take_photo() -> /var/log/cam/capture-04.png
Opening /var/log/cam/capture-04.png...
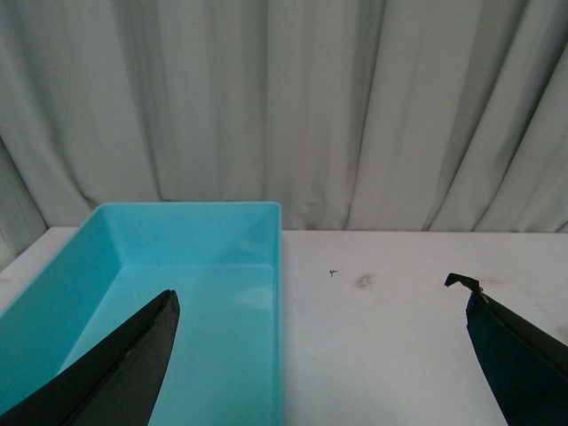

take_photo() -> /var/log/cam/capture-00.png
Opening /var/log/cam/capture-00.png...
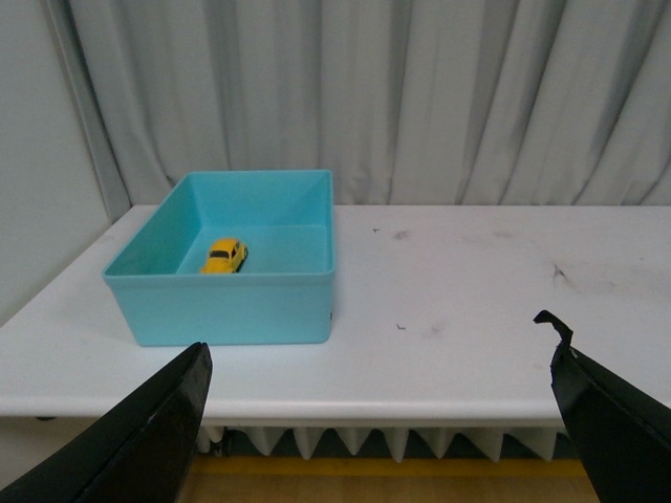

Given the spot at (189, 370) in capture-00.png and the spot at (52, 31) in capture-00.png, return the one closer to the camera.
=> spot at (189, 370) in capture-00.png
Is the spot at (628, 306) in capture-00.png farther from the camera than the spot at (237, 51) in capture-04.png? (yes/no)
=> yes
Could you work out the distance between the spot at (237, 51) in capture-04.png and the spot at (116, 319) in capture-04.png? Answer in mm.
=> 361
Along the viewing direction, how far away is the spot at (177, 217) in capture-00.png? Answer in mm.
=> 623
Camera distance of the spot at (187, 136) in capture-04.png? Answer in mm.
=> 490
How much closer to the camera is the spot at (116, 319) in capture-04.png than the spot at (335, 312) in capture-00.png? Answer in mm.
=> 97
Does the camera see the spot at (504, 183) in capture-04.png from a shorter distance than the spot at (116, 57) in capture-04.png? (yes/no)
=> no
